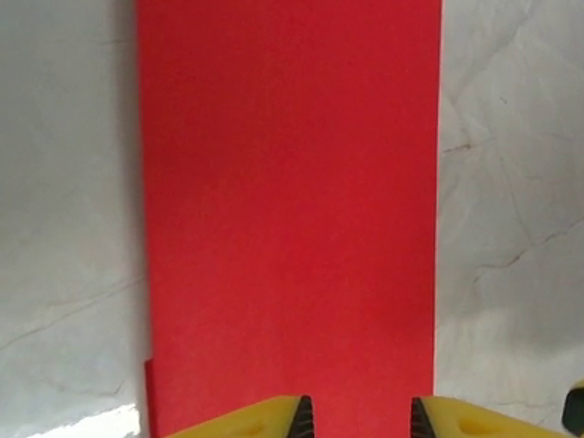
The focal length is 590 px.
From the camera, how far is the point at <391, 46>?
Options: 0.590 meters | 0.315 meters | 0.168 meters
0.168 meters

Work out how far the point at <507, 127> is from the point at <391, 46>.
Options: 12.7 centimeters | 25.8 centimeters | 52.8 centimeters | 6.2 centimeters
6.2 centimeters

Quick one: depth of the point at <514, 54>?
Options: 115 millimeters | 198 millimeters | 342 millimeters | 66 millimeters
198 millimeters

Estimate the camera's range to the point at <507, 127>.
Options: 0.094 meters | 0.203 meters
0.203 meters

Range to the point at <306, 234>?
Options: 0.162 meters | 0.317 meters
0.162 meters

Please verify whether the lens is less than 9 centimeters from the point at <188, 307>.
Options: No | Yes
No

